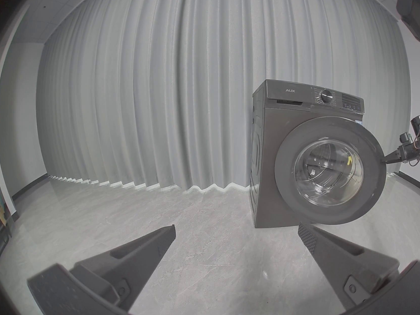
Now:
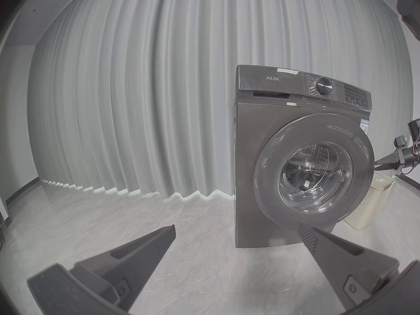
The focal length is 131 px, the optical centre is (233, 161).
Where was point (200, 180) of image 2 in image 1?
[218, 174]
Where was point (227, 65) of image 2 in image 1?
[245, 71]
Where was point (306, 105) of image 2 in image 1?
[314, 110]
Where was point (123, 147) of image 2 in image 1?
[145, 143]
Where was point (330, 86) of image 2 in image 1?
[330, 96]
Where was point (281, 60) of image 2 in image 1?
[290, 67]
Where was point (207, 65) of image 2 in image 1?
[227, 72]
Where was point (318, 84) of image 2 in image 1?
[322, 95]
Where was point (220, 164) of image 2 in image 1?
[237, 158]
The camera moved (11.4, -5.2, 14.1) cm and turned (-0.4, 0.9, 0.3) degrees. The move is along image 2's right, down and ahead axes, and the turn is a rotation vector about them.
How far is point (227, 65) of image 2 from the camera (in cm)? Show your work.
In image 1: (245, 71)
Lens distortion: too large to triangulate
Depth by eye ≈ 74.0 cm
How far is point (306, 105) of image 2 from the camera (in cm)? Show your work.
In image 1: (314, 110)
Lens distortion: too large to triangulate
Depth by eye ≈ 37.7 cm
